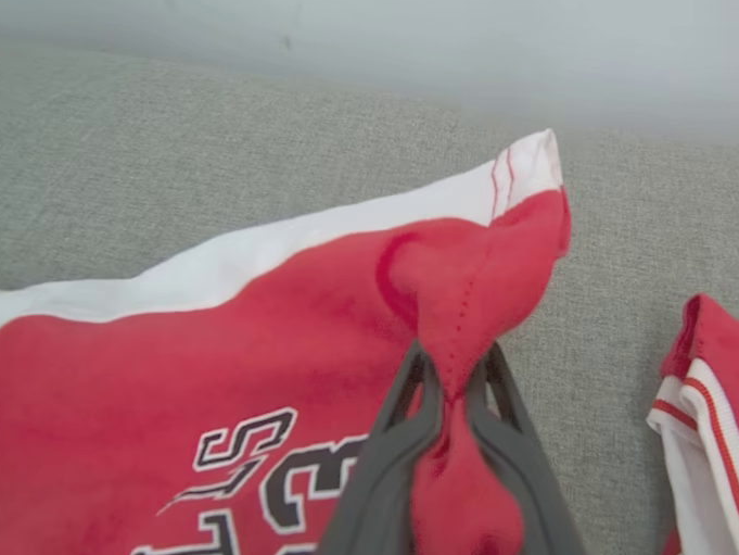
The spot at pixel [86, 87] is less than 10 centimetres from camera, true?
No
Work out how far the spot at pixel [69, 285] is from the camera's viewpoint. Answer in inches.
8.6 inches from the camera.
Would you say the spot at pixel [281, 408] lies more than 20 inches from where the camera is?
No
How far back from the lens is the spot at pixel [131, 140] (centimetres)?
I'd say 27.8 centimetres.
